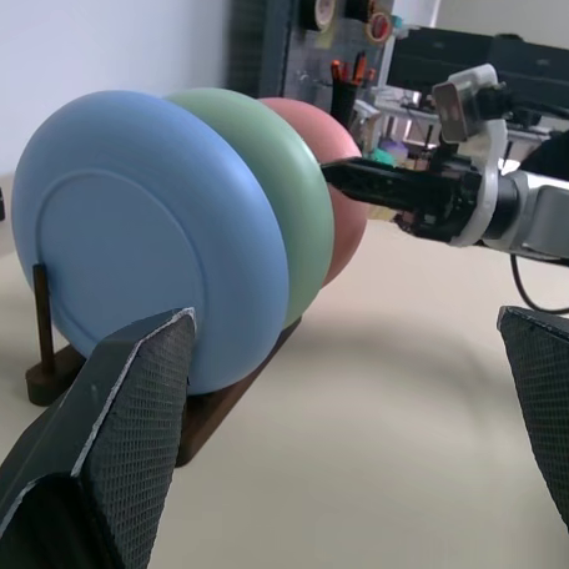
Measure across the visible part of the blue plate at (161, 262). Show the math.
Physical size ~ 16.3 cm
Edge pixels: (70, 102), (230, 383)
Size in the image = sqrt((230 - 70)**2 + (383 - 102)**2) = 323 px
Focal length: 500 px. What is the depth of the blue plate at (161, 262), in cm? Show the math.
Depth = focal length * physical size / size in the image = 500 * 16.3 / 323 = 25.2 cm
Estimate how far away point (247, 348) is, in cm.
25.8
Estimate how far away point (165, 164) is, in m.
0.23
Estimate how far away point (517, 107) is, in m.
0.33
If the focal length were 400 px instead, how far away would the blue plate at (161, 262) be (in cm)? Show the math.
Depth = focal length * physical size / size in the image = 400 * 16.3 / 323 = 20.2 cm
